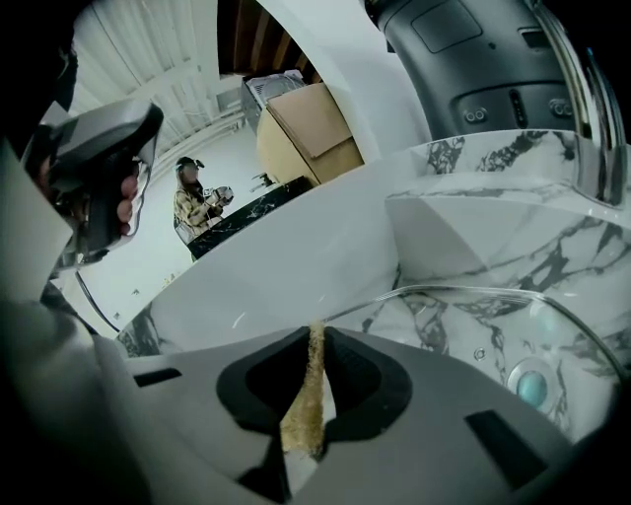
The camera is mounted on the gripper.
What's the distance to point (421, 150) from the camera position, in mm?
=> About 139 mm.
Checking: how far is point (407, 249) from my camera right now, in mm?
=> I'd estimate 158 mm.
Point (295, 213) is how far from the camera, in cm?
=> 11.1 cm.
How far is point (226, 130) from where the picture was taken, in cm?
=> Depth: 207.3 cm.
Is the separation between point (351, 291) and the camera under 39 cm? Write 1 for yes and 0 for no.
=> 1
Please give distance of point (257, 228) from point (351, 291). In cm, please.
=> Somewhere around 11.3 cm.
